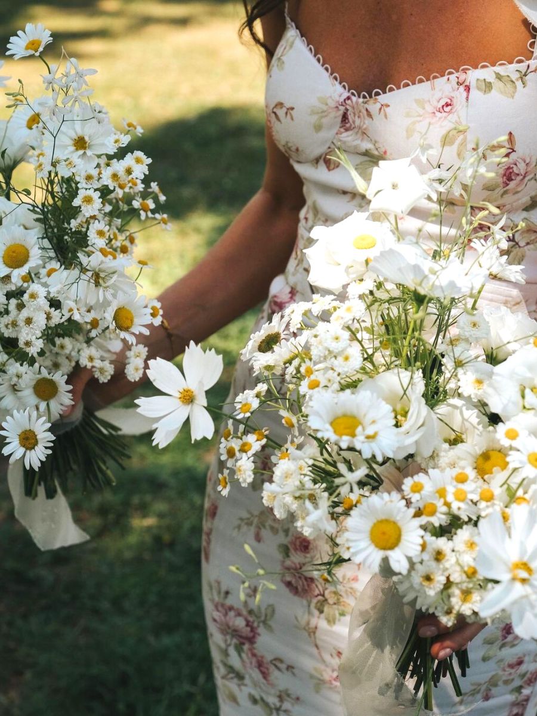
At full length, the white cosmos flower at <182, 394> measures close to 9.0 centimetres.
The depth of the white cosmos flower at <182, 394> is 111.7 centimetres.
